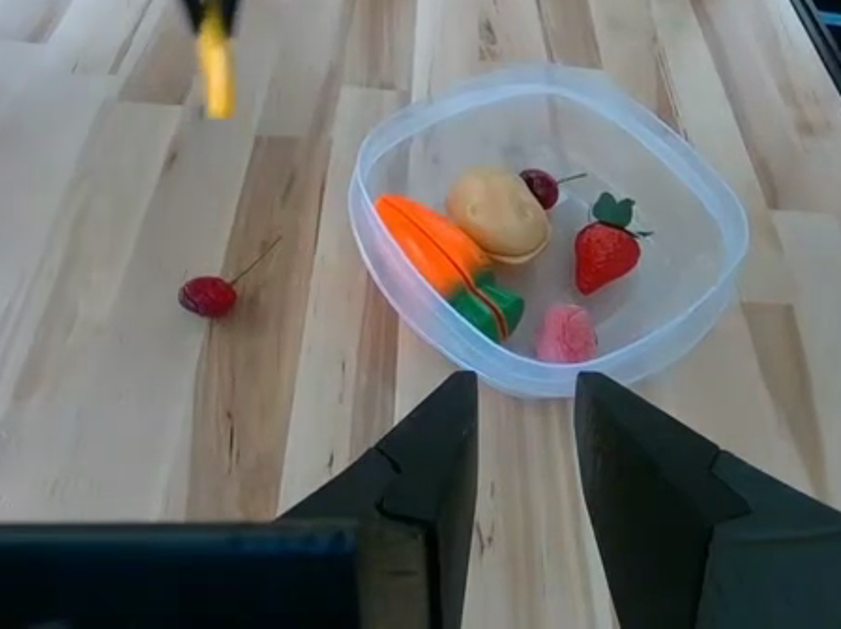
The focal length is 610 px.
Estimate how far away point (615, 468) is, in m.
0.085
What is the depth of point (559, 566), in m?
0.245
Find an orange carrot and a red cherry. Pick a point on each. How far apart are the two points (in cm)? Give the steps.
Orange carrot: pixel (431, 246), depth ≈ 26.6 cm
Red cherry: pixel (208, 296), depth ≈ 27.8 cm
Offset in the image plane ≈ 10.6 cm
Depth offset = 27.8 - 26.6 = 1.2 cm
Total distance = sqrt(offset in the image plane^2 + depth offset^2) = sqrt(10.6^2 + 1.2^2) = 10.7 cm
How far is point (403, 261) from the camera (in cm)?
26.1
